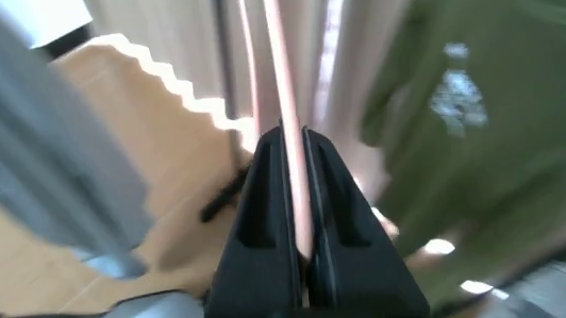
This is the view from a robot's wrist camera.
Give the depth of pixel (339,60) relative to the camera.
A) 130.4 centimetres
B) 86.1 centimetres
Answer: B)
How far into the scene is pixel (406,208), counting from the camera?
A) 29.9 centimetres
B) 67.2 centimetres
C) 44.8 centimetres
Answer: B)
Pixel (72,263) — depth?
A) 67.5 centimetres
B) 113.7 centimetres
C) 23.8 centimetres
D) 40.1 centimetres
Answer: B)
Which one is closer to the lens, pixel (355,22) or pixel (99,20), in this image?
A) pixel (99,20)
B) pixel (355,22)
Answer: B)
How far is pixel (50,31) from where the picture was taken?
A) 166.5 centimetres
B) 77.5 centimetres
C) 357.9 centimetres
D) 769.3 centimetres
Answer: A)
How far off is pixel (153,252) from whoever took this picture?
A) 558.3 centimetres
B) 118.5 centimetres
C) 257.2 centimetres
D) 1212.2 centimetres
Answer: B)
